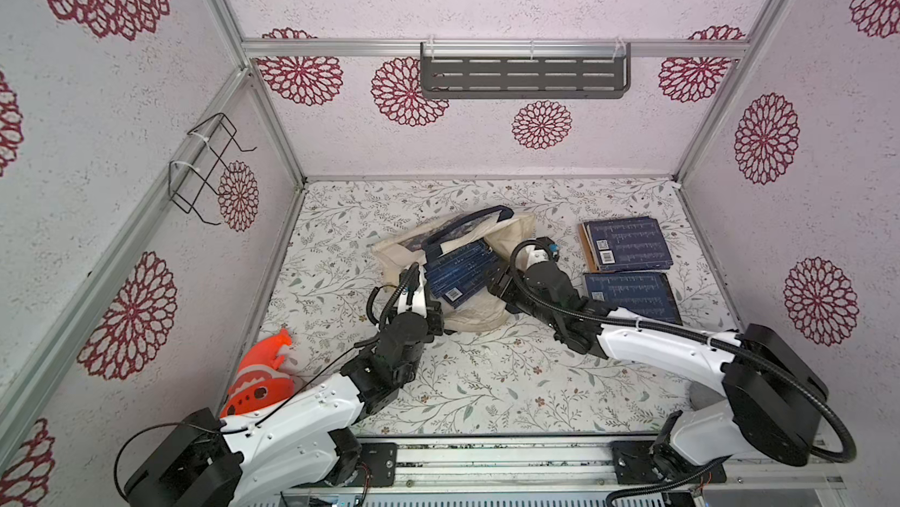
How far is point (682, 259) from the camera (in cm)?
105.5
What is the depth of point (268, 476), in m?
0.522
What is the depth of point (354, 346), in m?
0.691
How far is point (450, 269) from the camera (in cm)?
96.3
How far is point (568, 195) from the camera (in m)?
1.204
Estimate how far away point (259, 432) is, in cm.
46.8
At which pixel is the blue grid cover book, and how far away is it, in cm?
(638, 243), 101.4 cm
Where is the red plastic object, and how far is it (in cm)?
(259, 384), 76.6 cm
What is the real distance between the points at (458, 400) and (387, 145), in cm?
72.5
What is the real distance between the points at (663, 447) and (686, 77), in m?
0.855
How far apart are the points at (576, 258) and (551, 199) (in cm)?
21.5
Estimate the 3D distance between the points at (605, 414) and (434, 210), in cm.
66.0
